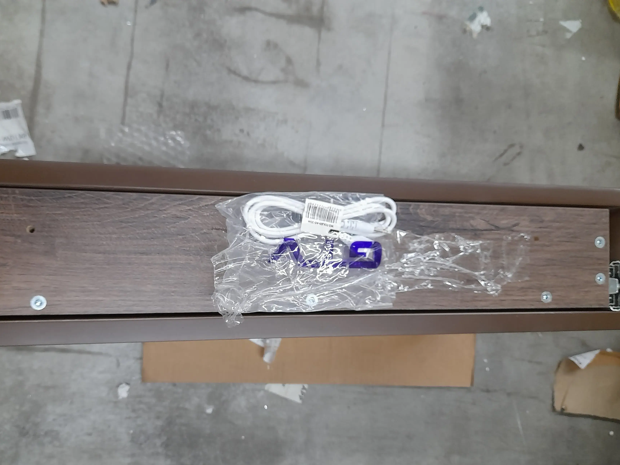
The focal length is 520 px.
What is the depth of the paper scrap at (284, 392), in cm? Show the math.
Edge pixels: (264, 389), (306, 391)
Actual span: about 6.0 cm
Span in pixels = sqrt((306 - 264)^2 + (391 - 389)^2) = 42 px
Distance = focal length * actual span / span in pixels = 520 * 6.0 / 42 = 74.3 cm
